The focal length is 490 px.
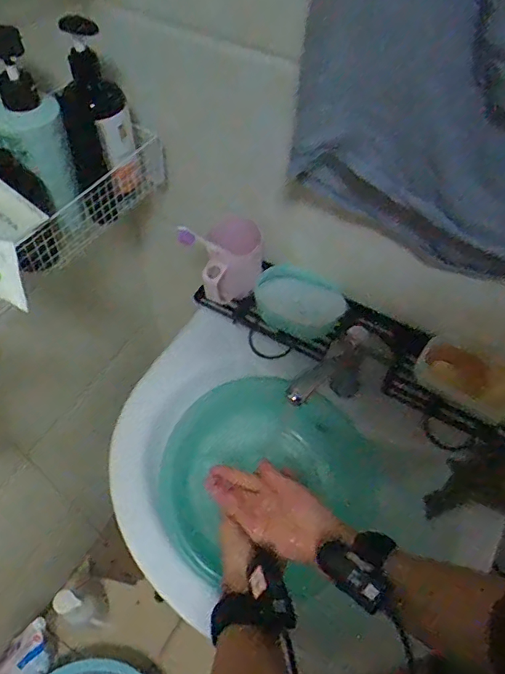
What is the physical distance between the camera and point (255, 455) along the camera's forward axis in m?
0.778

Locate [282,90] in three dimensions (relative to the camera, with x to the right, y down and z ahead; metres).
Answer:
(0.032, -0.255, 0.506)

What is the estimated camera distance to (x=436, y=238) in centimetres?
51.2

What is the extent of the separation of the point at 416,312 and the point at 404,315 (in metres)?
0.027

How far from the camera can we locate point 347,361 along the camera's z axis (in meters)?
0.683

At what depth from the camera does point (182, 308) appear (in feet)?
3.196

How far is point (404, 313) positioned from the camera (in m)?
0.734

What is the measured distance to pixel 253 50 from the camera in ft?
1.662

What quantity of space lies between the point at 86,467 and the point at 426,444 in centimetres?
73.3

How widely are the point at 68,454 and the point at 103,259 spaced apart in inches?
17.43

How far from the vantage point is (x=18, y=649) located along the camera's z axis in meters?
1.081

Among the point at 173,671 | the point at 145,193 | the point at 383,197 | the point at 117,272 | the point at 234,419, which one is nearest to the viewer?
the point at 383,197

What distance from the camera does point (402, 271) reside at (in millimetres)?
633

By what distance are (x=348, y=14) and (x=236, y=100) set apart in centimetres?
24.0

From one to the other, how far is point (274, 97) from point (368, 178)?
140 mm

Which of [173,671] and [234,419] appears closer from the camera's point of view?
[234,419]

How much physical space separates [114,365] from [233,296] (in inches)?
17.13

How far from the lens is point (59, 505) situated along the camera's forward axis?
106.4cm

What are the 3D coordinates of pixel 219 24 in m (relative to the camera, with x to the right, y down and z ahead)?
(-0.035, -0.333, 0.522)

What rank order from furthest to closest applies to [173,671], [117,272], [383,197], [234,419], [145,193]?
1. [173,671]
2. [117,272]
3. [234,419]
4. [145,193]
5. [383,197]

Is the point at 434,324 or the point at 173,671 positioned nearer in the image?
the point at 434,324

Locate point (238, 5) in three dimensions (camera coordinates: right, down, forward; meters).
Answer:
(-0.014, -0.328, 0.485)
